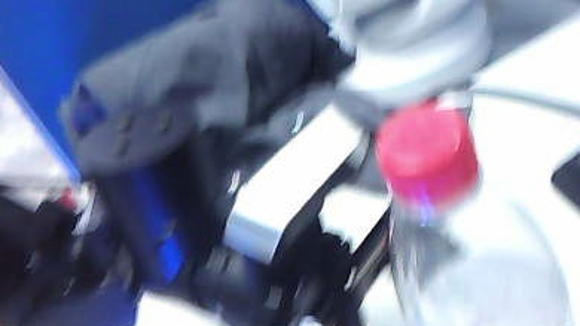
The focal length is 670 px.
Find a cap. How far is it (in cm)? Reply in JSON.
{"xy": [427, 152], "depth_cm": 20.1}
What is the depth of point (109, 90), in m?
0.55
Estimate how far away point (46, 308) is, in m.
0.33
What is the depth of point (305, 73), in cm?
65.6
